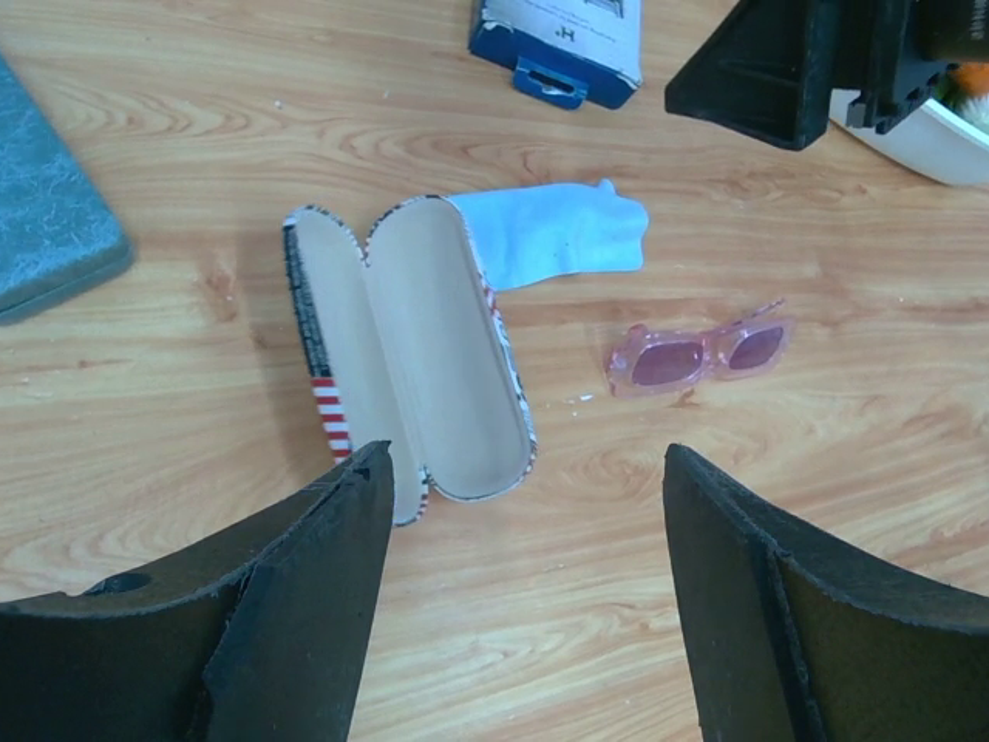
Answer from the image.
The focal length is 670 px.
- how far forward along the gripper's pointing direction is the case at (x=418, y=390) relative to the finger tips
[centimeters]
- 13.5 cm forward.
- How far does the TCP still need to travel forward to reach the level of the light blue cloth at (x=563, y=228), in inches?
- Estimated 9.9 in.
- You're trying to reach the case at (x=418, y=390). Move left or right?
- Left, no doubt.
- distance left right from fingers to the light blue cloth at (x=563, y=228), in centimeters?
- 1.9 cm to the right, more or less.
